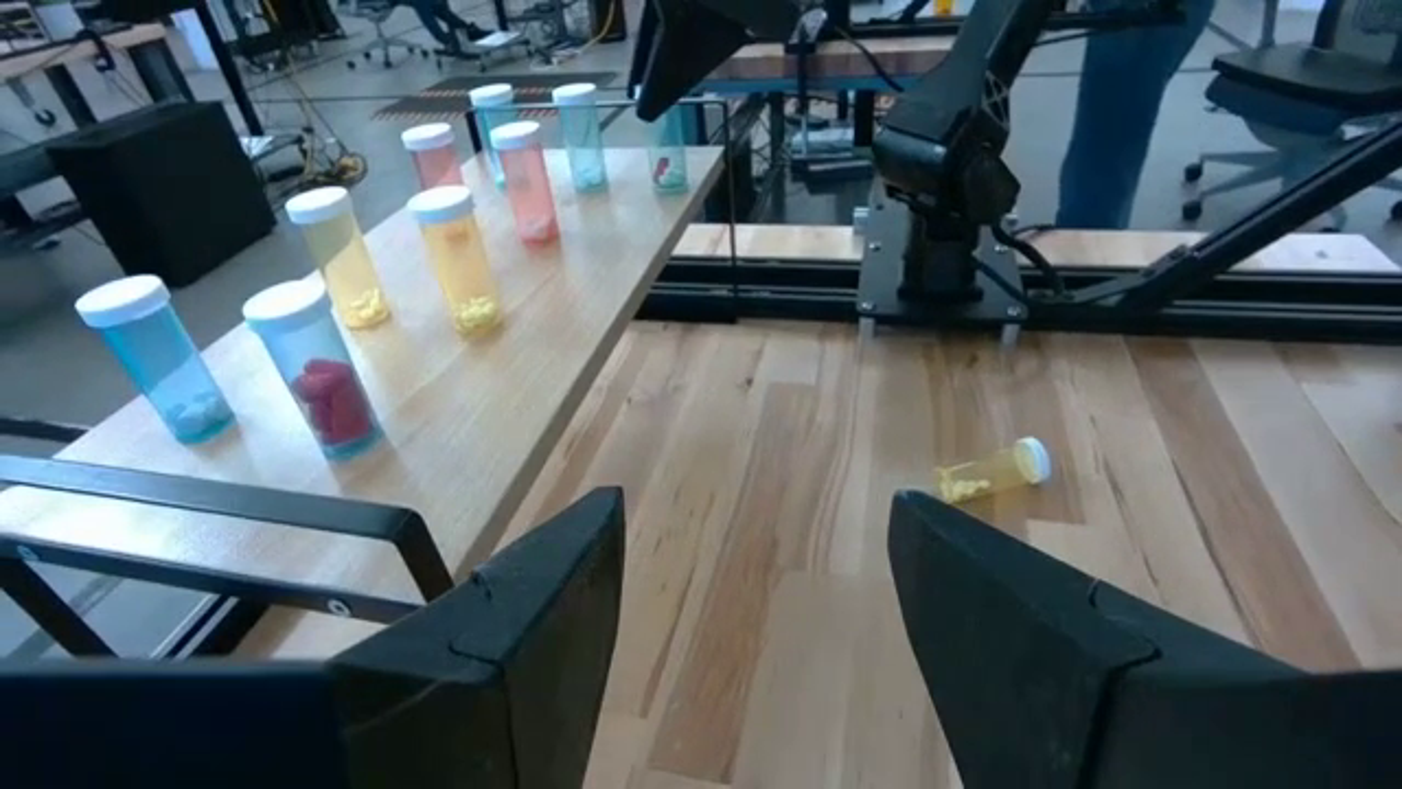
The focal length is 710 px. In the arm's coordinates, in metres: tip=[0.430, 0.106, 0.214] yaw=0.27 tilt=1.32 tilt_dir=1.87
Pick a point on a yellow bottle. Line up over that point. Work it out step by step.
Yellow bottle: pixel (441, 207)
Where the gripper would land: below the picture
Offset right in the picture ≈ -0.121 m
Offset up in the picture ≈ 0.205 m
Picture right, in the arm's axes = (cos(yaw), sin(yaw)) = (cos(0.27), sin(0.27)) = (0.964, 0.267)
Picture up, in the arm's axes = (-sin(yaw), cos(yaw)) = (-0.267, 0.964)
Move = offset right × picture right + offset up × picture up = -0.121 × (0.964, 0.267) + 0.205 × (-0.267, 0.964) = (-0.171, 0.165) m
Goal = tip + move = (0.430, 0.106) + (-0.171, 0.165) = (0.259, 0.271) m
Length of the move = √((-0.171)² + 0.165²) = 0.238 m
Lined up to begin with (within 0.02 m)? 0.238 ≥ 0.02, so no
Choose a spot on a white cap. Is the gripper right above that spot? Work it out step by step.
White cap: pixel (119, 303)
Where the gripper would land: below the picture
Offset right in the picture ≈ -0.215 m
Offset up in the picture ≈ 0.138 m
Picture right, in the arm's axes = (cos(yaw), sin(yaw)) = (cos(0.27), sin(0.27)) = (0.964, 0.267)
Picture up, in the arm's axes = (-sin(yaw), cos(yaw)) = (-0.267, 0.964)
Move = offset right × picture right + offset up × picture up = -0.215 × (0.964, 0.267) + 0.138 × (-0.267, 0.964) = (-0.244, 0.076) m
Goal = tip + move = (0.430, 0.106) + (-0.244, 0.076) = (0.186, 0.182) m
Length of the move = √((-0.244)² + 0.076²) = 0.256 m
Lined up (within 0.02 m)? 0.256 ≥ 0.02, so no
